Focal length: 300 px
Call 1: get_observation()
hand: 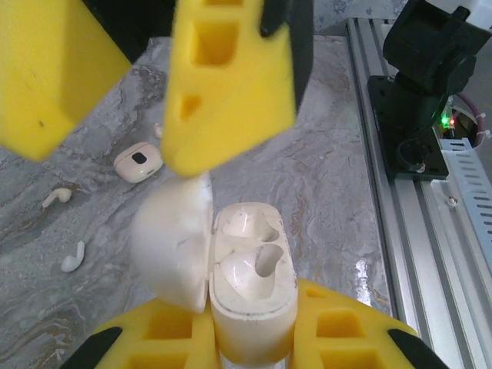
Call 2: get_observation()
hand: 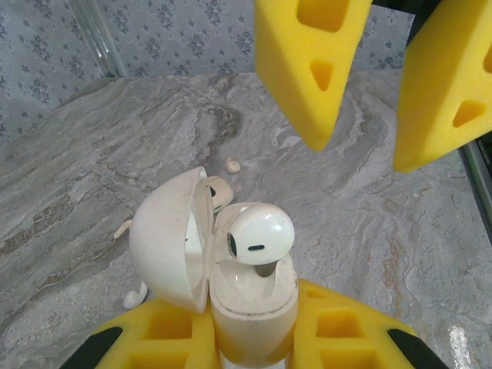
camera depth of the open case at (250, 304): 63 millimetres
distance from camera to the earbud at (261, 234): 66 millimetres
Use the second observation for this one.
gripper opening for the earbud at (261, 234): 14 millimetres
